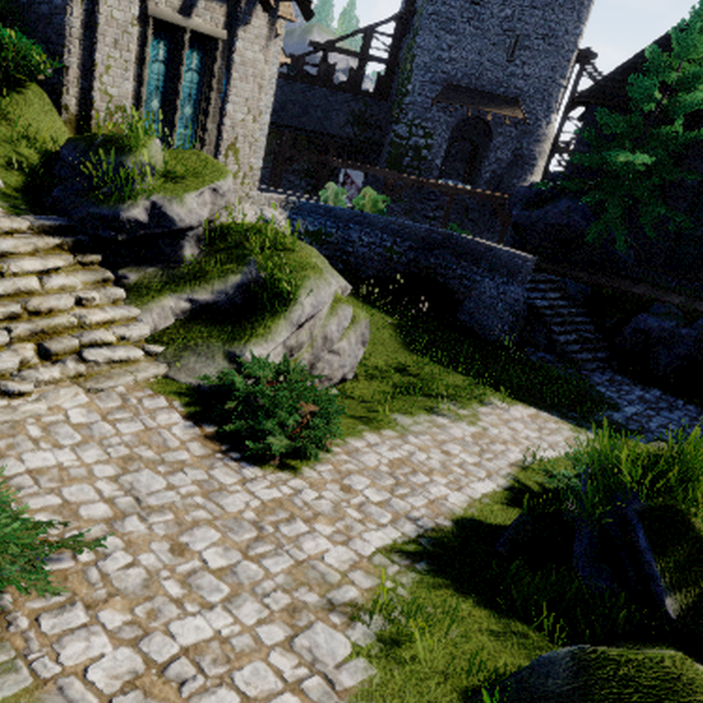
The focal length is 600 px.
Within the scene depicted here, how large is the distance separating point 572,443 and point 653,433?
10.7ft

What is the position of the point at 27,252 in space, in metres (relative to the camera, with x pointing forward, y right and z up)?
(8.40, -4.83, 1.48)

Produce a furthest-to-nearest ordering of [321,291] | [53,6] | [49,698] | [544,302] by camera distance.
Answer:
[544,302] → [53,6] → [321,291] → [49,698]

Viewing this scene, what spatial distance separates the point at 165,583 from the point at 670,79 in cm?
2381

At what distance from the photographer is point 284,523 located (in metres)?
6.65

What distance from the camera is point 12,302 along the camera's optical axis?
24.9 ft

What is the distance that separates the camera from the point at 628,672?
4818 mm

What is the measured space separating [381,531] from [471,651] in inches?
72.8

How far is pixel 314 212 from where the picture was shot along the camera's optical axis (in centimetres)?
2099

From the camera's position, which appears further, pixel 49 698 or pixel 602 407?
pixel 602 407

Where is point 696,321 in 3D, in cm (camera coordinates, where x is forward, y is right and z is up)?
(2009, 1027, 83)

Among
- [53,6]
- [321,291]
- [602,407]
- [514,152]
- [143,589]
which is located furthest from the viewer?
[514,152]

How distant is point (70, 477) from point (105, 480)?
0.38 metres

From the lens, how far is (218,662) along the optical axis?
4493mm

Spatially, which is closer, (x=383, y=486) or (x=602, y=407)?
(x=383, y=486)

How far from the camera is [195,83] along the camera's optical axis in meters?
15.2

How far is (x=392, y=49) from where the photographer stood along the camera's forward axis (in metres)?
43.2

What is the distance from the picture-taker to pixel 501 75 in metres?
40.0

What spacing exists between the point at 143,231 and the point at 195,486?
4.66 metres

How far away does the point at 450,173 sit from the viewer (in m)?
49.6

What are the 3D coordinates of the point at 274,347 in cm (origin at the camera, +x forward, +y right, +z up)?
(953, -128, 4)

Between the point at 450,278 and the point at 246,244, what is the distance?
36.8 feet

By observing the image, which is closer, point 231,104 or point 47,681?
point 47,681
